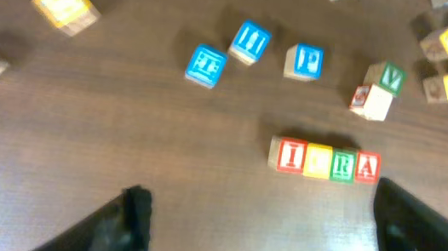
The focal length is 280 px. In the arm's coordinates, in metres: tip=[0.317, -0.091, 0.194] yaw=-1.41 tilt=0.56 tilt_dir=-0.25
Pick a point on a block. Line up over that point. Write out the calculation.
Block: at (62, 3)
Spot straight below the gripper: (205, 142)
Offset right in the picture: about -0.127 m
Offset up in the picture: about 0.124 m
Picture right, in the arm's axes = (cos(yaw), sin(yaw)) = (cos(-1.41), sin(-1.41)) = (0.160, -0.987)
Picture up, in the arm's axes = (-sin(yaw), cos(yaw)) = (0.987, 0.160)
Move = offset right * picture right + offset up * picture up = -0.127 * (0.160, -0.987) + 0.124 * (0.987, 0.160) = (0.102, 0.145) m
Target = tip + move = (0.317, -0.091) + (0.102, 0.145) = (0.419, 0.054) m
Distance to move = sqrt(0.102^2 + 0.145^2) = 0.177 m
Lined up before moving (within 0.02 m)? 0.177 >= 0.02, so no
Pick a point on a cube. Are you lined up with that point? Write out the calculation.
Cube: at (302, 68)
Spot straight below the gripper: (205, 142)
Offset right in the picture: about 0.097 m
Offset up in the picture: about 0.079 m
Picture right, in the arm's axes = (cos(yaw), sin(yaw)) = (cos(-1.41), sin(-1.41)) = (0.160, -0.987)
Picture up, in the arm's axes = (-sin(yaw), cos(yaw)) = (0.987, 0.160)
Move = offset right * picture right + offset up * picture up = 0.097 * (0.160, -0.987) + 0.079 * (0.987, 0.160) = (0.093, -0.083) m
Target = tip + move = (0.317, -0.091) + (0.093, -0.083) = (0.410, -0.174) m
Distance to move = sqrt(0.093^2 + (-0.083)^2) = 0.125 m
Lined up (within 0.02 m)? 0.125 >= 0.02, so no
